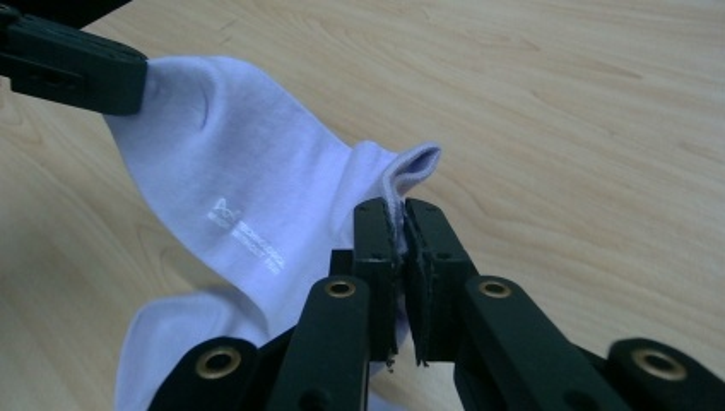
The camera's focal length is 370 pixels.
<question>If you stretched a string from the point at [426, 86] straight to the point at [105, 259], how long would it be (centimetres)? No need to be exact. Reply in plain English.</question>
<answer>24cm or so.</answer>
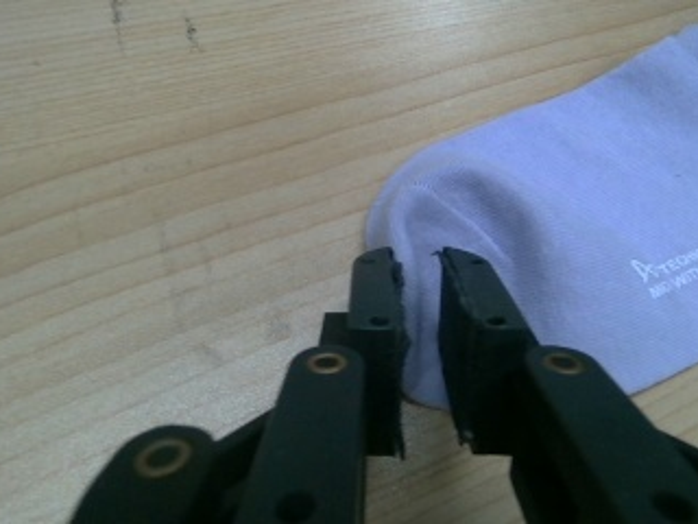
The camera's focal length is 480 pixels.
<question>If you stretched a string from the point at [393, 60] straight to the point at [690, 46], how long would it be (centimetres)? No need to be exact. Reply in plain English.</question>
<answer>10cm or so.</answer>
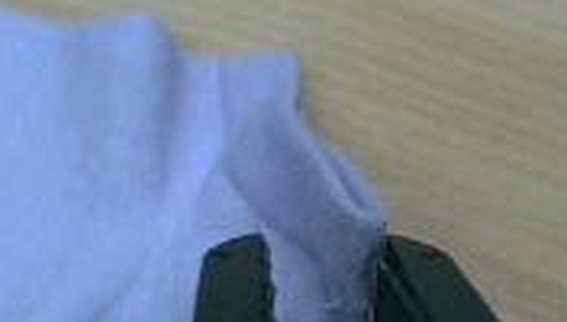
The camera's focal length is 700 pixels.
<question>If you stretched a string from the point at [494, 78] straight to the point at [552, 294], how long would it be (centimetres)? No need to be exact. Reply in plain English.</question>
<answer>5cm or so.</answer>
